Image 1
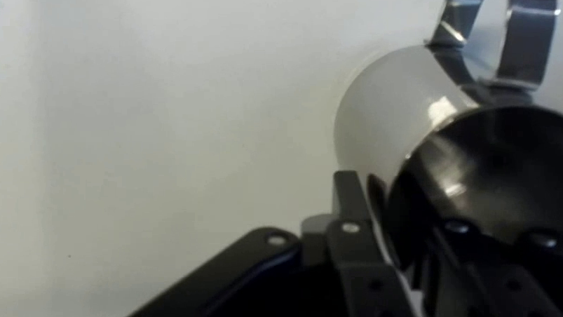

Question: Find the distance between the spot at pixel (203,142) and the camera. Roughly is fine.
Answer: roughly 24 centimetres

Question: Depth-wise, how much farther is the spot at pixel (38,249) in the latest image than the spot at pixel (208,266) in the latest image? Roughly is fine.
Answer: roughly 14 centimetres

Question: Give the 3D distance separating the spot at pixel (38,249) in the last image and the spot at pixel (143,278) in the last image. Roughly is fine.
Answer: roughly 5 centimetres

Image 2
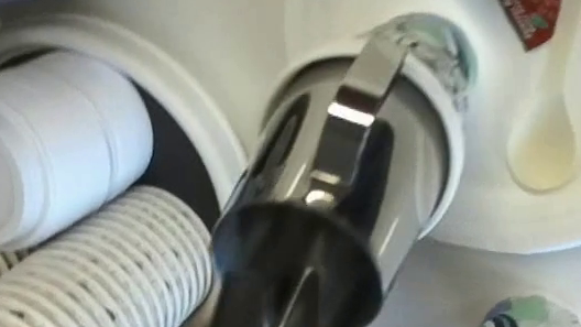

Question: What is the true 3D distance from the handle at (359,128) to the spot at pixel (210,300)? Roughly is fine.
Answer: roughly 30 centimetres

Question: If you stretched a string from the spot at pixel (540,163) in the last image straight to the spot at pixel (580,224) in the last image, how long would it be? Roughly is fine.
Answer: roughly 4 centimetres

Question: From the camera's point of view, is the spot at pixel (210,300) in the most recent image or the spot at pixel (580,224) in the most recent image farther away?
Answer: the spot at pixel (210,300) in the most recent image

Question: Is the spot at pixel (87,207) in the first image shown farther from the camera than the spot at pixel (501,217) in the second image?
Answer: no

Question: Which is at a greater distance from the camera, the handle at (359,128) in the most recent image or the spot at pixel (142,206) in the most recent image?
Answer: the spot at pixel (142,206) in the most recent image

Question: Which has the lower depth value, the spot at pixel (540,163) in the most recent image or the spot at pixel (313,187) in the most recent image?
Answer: the spot at pixel (313,187) in the most recent image

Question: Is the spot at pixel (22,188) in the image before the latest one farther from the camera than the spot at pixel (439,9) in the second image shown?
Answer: no

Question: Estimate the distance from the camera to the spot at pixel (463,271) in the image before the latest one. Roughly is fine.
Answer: roughly 10 centimetres

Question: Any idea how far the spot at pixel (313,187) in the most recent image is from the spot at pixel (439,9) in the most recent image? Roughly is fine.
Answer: roughly 21 centimetres

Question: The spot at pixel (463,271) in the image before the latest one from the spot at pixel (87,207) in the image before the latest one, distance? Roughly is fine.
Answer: roughly 19 centimetres

